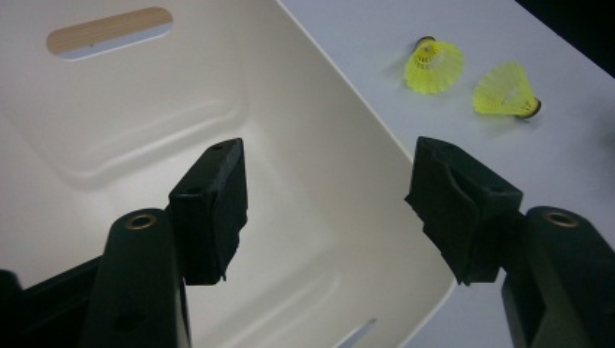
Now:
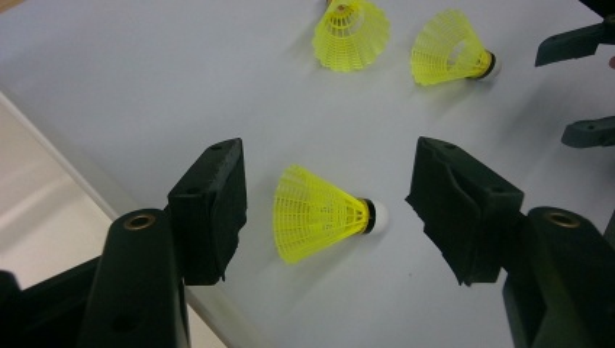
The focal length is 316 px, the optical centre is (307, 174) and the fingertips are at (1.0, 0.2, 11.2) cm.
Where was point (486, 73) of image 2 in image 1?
[532, 114]
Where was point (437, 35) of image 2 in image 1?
[497, 80]
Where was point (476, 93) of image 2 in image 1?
[522, 129]
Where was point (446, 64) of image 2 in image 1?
[500, 103]
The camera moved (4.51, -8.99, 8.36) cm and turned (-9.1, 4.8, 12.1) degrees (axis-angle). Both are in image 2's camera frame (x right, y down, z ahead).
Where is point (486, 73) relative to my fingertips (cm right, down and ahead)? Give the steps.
In image 1: (532, 114)
Lens distortion: small
Without the rotation = (532, 114) rotated by (9.1, -4.8, -12.1) degrees = (483, 21)
Parallax in y = 21 - 73 = -52 px
Pixels from centre = 21 - 174 = -153 px
Depth = (focal length · move down - pixels from centre · move ahead) / parallax = (316 · (-8.99) - (-153) · 8.36) / (-52) = (-2840.84 - (-1279.08)) / (-52) = -1561.76 / (-52) = 30.0 cm
Right of the camera ≈ 17.2 cm
Down from the camera ≈ -9.7 cm
From the fingertips = (right, down, depth) - fingertips = (17.2, -9.7, 30.0) - (1.0, 0.2, 11.2) = (16.2, -9.9, 18.8) cm
Between the fingers? no
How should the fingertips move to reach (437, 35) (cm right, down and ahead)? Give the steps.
In image 1: (497, 80)
Lens distortion: small
Without the rotation = (497, 80) rotated by (9.1, -4.8, -12.1) degrees = (445, -9)
Parallax in y = -9 - 35 = -44 px
Pixels from centre = -9 - 174 = -183 px
Depth = (focal length · move down - pixels from centre · move ahead) / parallax = (316 · (-8.99) - (-183) · 8.36) / (-44) = (-2840.84 - (-1529.88)) / (-44) = -1310.96 / (-44) = 29.8 cm
Right of the camera = (x - centre x) · depth / focal length = (437 - 307) · 29.8 / 316 = 12.3 cm
Down from the camera = (y - centre y) · depth / focal length = (35 - 174) · 29.8 / 316 = -13.1 cm
From the fingertips = (right, down, depth) - fingertips = (12.3, -13.1, 29.8) - (1.0, 0.2, 11.2) = (11.3, -13.3, 18.6) cm
Between the fingers? no
